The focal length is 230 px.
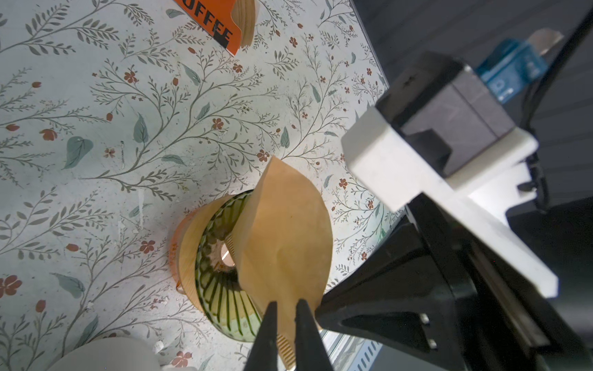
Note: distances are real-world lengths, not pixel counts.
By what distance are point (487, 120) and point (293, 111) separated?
0.33 meters

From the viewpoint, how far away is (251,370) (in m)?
0.06

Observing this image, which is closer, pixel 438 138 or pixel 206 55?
pixel 438 138

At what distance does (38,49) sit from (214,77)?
0.17 meters

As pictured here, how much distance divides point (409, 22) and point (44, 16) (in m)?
0.62

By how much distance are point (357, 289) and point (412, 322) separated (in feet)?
0.14

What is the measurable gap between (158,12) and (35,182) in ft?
0.75

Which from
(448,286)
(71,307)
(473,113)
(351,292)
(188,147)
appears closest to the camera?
(473,113)

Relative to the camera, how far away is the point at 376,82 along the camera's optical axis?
0.53 meters

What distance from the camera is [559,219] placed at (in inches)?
4.37

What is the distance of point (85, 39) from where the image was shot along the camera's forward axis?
0.785ft

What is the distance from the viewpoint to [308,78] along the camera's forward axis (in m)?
0.41

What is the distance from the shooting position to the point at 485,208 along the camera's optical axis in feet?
0.34

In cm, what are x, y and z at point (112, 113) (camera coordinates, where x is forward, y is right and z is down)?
(24.5, -20.3, -7.4)

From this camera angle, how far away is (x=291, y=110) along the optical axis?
383 millimetres

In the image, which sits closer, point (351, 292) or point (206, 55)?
point (351, 292)

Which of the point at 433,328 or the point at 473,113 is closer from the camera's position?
the point at 473,113

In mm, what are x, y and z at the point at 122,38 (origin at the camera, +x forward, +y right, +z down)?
(259, -203, -160)

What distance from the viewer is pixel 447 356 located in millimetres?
127

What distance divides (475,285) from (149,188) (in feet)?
0.96

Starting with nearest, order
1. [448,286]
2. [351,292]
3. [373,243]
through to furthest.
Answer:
[448,286]
[351,292]
[373,243]

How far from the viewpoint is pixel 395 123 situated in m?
0.08

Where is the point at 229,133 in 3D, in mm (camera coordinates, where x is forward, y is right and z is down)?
(319, -94, -68)
